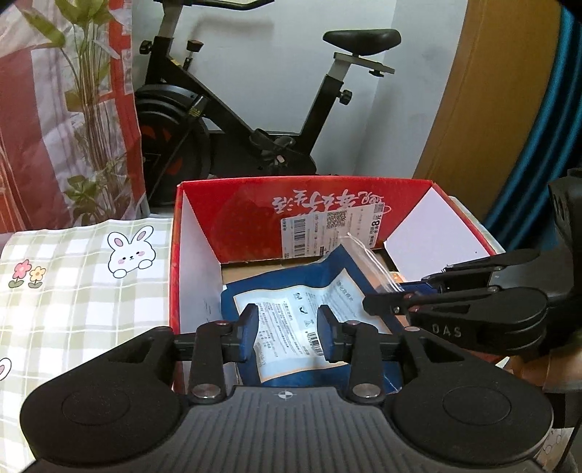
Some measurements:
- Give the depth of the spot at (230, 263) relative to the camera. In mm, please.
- approximately 335 millimeters
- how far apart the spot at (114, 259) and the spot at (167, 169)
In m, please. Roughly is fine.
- approximately 0.74 meters
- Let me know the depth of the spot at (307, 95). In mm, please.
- approximately 1039 millimeters
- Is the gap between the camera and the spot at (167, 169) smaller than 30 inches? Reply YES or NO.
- NO
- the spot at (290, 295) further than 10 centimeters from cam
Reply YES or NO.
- YES
